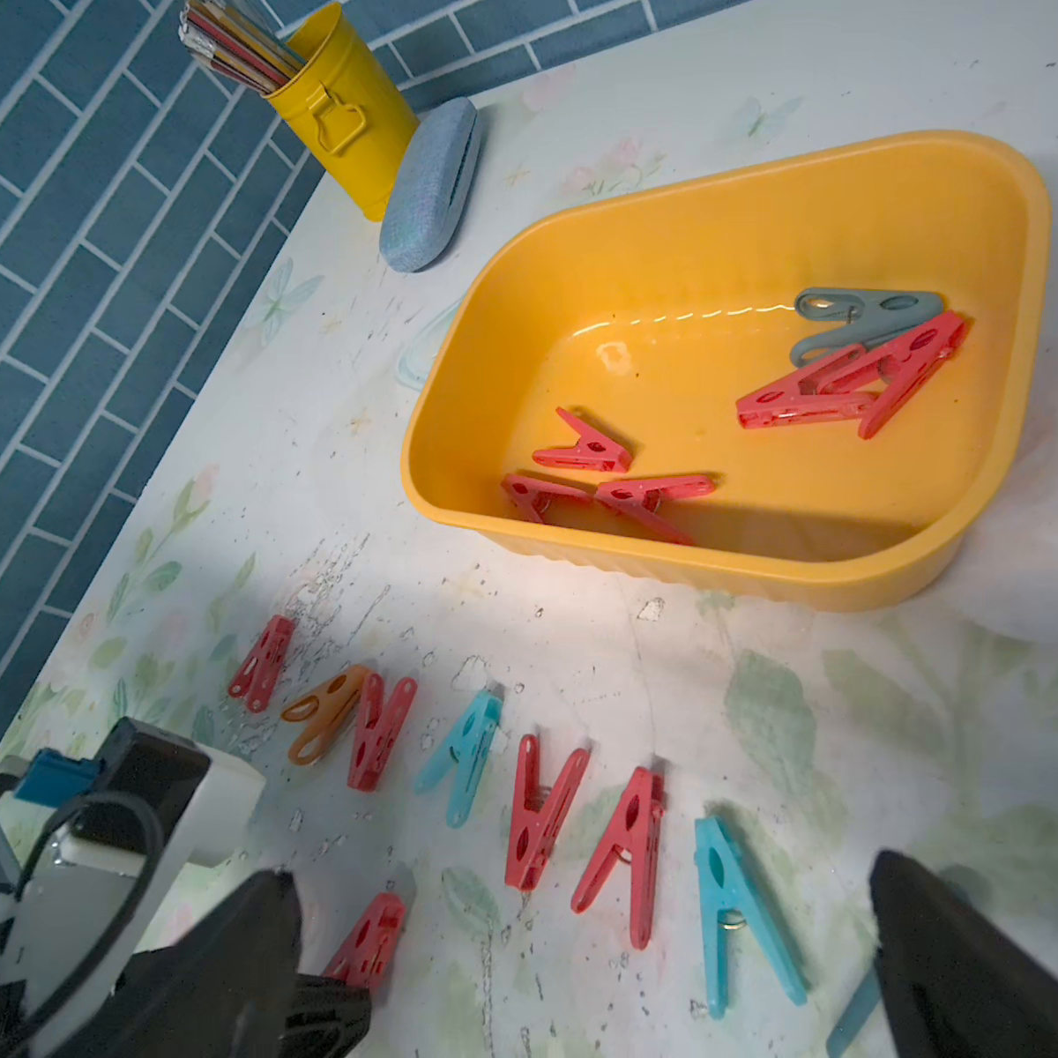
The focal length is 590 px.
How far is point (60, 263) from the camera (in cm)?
56.0
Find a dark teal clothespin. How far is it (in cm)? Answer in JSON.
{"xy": [726, 883], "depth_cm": 20.4}
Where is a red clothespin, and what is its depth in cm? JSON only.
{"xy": [632, 831], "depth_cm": 22.5}
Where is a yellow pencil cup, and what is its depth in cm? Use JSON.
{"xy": [344, 108], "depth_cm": 47.4}
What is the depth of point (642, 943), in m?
0.22
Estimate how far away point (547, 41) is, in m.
0.53
